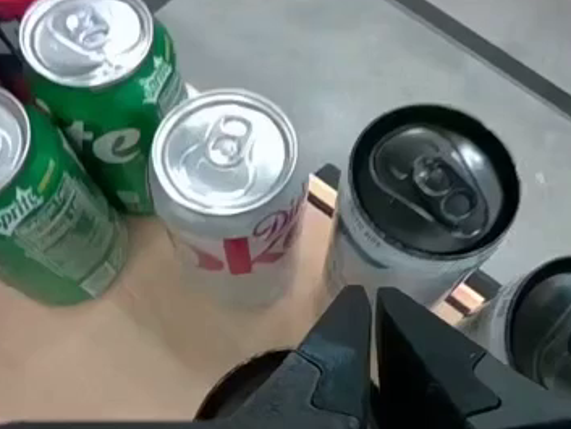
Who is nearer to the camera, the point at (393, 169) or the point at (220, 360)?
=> point at (393, 169)
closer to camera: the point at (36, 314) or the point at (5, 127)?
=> point at (5, 127)
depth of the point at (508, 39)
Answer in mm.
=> 1629
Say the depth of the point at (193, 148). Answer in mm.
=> 203
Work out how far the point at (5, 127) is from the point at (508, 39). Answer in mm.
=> 1723
